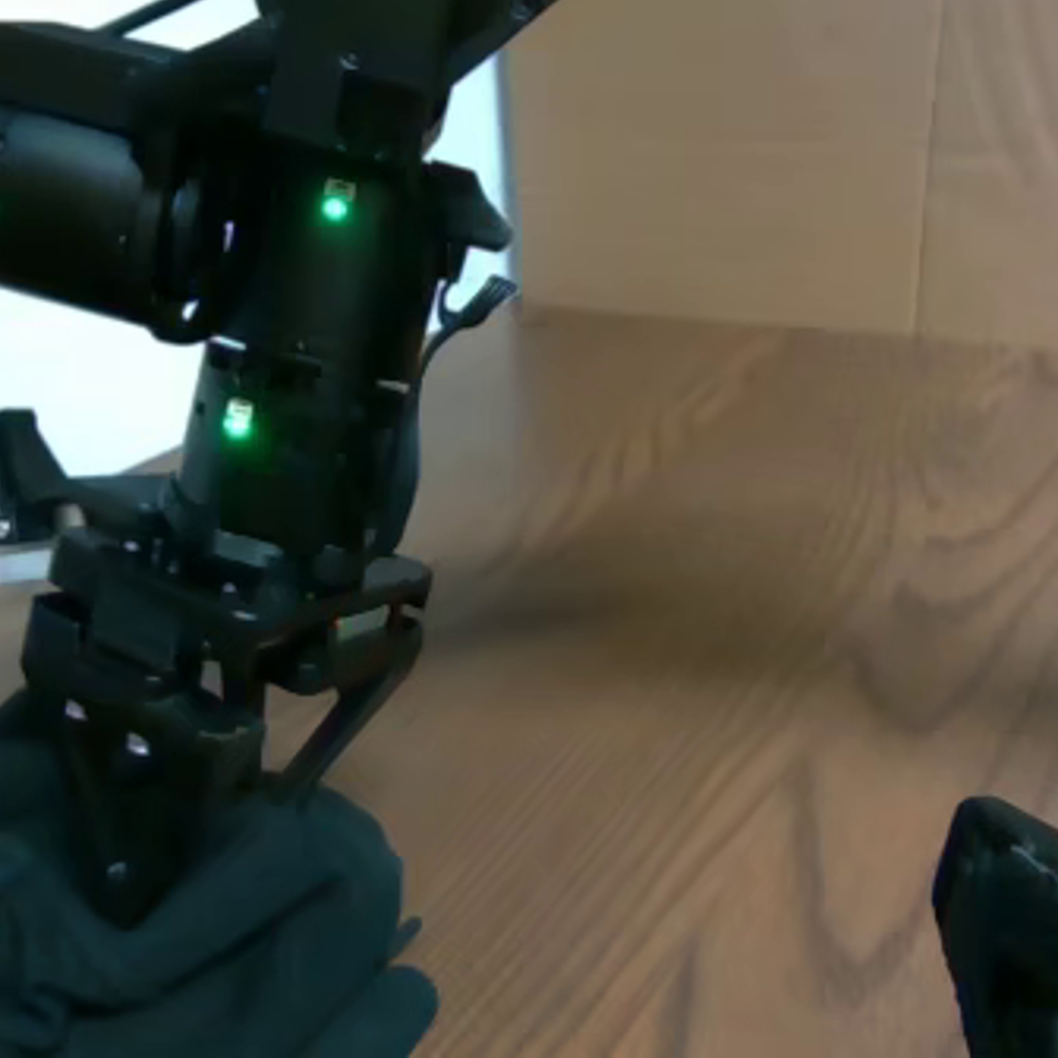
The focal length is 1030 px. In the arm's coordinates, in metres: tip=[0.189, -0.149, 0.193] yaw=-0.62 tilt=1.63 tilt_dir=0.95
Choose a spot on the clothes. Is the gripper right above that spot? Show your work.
Clothes: at (313, 883)
Going straight down, the gripper lands: below the image
Offset right in the image ~ -0.048 m
Offset up in the image ~ 0.166 m
Image right, in the arm's axes = (cos(yaw), sin(yaw)) = (cos(-0.62), sin(-0.62)) = (0.814, -0.581)
Image up, in the arm's axes = (-sin(yaw), cos(yaw)) = (0.581, 0.814)
Move = offset right * image right + offset up * image up = -0.048 * (0.814, -0.581) + 0.166 * (0.581, 0.814) = (0.057, 0.163) m
Goal = tip + move = (0.189, -0.149) + (0.057, 0.163) = (0.246, 0.014) m
Distance to move = sqrt(0.057**2 + 0.163**2) = 0.173 m
Lined up (within 0.02 m)? 0.173 >= 0.02, so no
